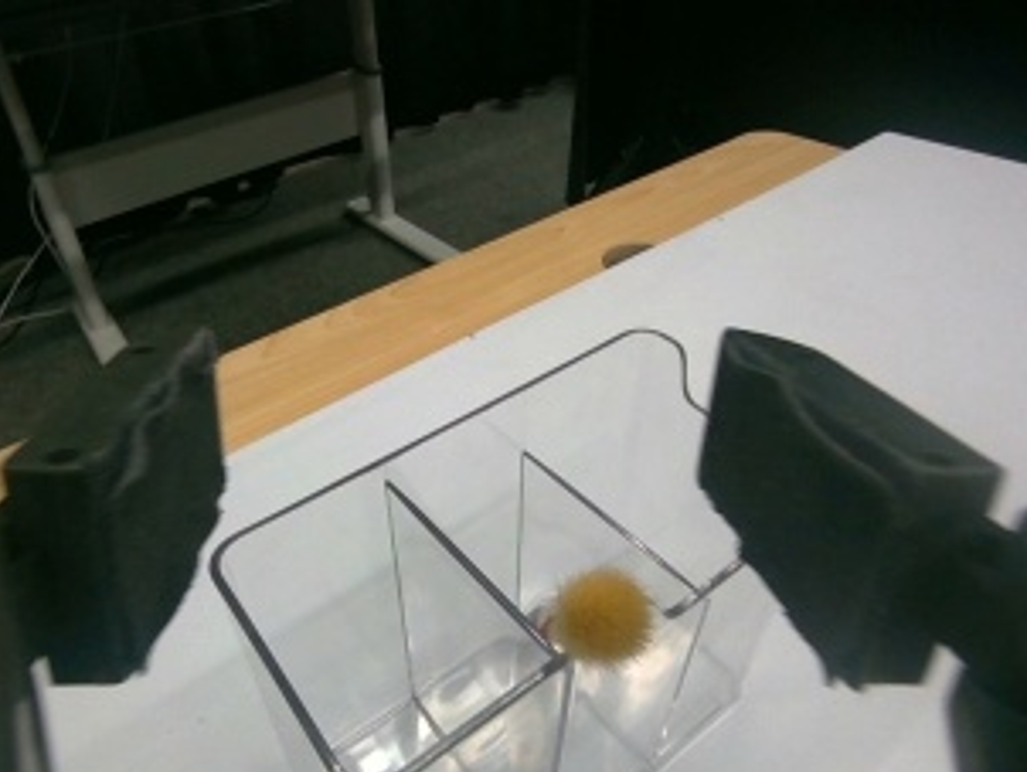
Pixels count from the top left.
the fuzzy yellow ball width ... 12 millimetres
